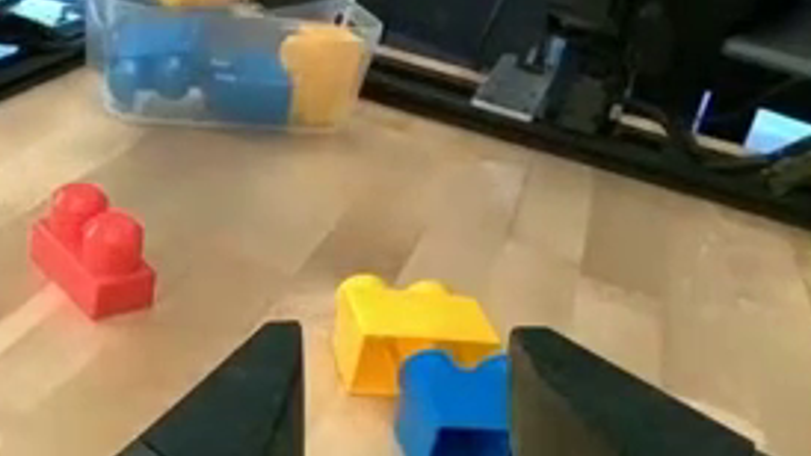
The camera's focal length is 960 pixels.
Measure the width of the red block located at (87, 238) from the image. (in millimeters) About 62 millimeters
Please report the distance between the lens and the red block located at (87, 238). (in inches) About 16.8 inches
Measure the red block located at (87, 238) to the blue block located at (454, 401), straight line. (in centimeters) About 17.5 centimeters
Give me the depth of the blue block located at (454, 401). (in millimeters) About 367 millimeters
